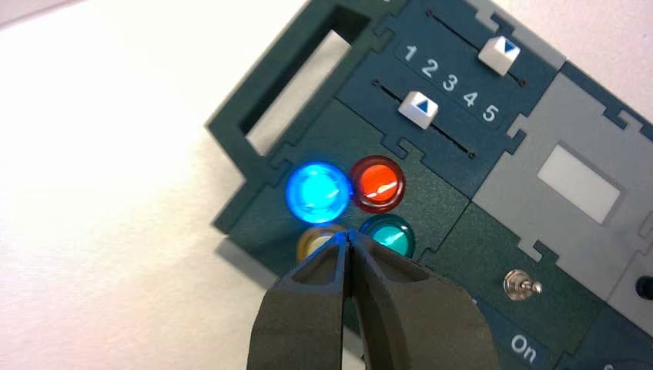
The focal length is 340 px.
Question: Not the pixel distance, the real one: how far is the point at x=391, y=129 from the lit blue button located at x=316, y=193? Reply in plain English.
Answer: The segment joining the point at x=391, y=129 and the lit blue button located at x=316, y=193 has a length of 2.3 in.

Question: the depth at the lit blue button located at x=316, y=193? Reply in plain English.
Answer: The depth of the lit blue button located at x=316, y=193 is 7.2 in.

Question: How distant is the point at x=538, y=153 from the point at x=507, y=209? Reply in plain English.
Answer: The distance from the point at x=507, y=209 to the point at x=538, y=153 is 1.6 in.

Question: Say the depth of the point at x=463, y=130. Reply in plain English.
Answer: The point at x=463, y=130 is at a depth of 7.9 in.

Question: How far from the camera would you say the point at x=297, y=100 is? Reply in plain English.
Answer: The estimated depth of the point at x=297, y=100 from the camera is 11.3 in.

Question: Compare the depth of the point at x=391, y=129 and the point at x=369, y=280. Which is farther? Reply in plain English.
Answer: Depth comparison of the point at x=391, y=129 and the point at x=369, y=280: the farther is the point at x=391, y=129.

Question: More than 10 in between the camera and the point at x=507, y=209? (Y/N)
Answer: N

Question: Need depth of the point at x=538, y=153 from the camera. Reply in plain English.
Answer: The camera sees the point at x=538, y=153 at a depth of 8.1 in.

